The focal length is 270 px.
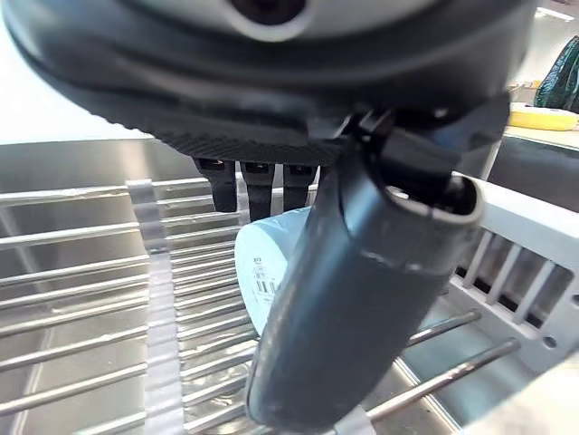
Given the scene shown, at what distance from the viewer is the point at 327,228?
55 millimetres

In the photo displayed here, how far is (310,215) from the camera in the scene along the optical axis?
0.06 metres

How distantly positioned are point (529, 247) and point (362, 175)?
0.16 metres

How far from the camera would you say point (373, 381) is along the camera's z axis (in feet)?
0.22

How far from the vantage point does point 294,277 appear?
0.06 m

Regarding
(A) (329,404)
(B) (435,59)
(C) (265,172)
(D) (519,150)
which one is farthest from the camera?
(D) (519,150)

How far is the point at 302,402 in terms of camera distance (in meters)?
0.07

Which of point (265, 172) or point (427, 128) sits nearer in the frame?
point (427, 128)

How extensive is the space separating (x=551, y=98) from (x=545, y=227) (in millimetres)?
839

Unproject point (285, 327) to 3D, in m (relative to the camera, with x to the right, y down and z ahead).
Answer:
(-0.004, 0.023, 0.064)

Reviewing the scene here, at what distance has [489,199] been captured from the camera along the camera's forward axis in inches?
7.10

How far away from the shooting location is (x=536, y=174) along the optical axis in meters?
0.41

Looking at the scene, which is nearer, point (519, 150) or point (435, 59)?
point (435, 59)

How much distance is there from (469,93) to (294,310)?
0.05m

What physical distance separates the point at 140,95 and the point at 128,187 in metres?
0.18

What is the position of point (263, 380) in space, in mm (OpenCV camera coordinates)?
(-10, 40, 72)

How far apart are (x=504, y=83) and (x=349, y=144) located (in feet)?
0.09

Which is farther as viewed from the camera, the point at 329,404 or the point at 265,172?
the point at 265,172

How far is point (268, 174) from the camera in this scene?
0.14 meters

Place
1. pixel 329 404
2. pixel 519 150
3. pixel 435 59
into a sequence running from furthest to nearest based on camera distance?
pixel 519 150
pixel 329 404
pixel 435 59

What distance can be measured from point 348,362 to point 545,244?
148 mm

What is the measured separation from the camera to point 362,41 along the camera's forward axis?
0.04m

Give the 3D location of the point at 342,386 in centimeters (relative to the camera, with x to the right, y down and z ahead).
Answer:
(1.0, 3.9, 6.8)
